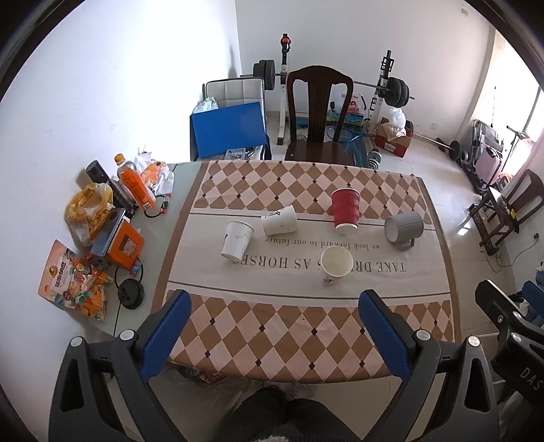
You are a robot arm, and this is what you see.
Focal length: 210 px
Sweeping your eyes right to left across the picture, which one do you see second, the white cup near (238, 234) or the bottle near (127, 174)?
the bottle
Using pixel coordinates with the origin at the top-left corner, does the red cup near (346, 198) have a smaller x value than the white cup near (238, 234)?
no
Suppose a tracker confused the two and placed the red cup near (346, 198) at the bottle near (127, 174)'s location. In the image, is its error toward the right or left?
left
